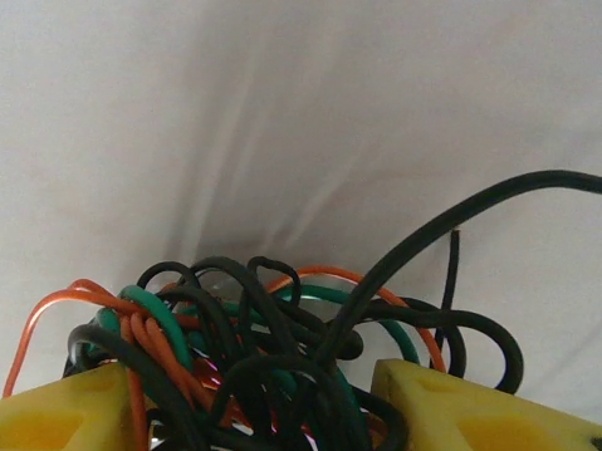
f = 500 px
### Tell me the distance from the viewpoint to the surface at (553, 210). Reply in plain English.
About 10.4cm from the camera.

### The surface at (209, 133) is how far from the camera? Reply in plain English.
9.7cm.

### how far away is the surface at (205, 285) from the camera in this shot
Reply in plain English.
Estimated at 11.3cm.

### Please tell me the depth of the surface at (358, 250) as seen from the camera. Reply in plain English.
The camera is 10.7cm from the surface at (358, 250).

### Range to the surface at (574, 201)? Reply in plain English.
10.3cm, roughly.

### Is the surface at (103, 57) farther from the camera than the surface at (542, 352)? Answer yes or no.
No

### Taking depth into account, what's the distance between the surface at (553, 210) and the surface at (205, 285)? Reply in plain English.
It's about 7.5cm.

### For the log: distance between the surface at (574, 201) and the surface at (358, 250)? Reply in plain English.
Around 4.4cm, point to point.

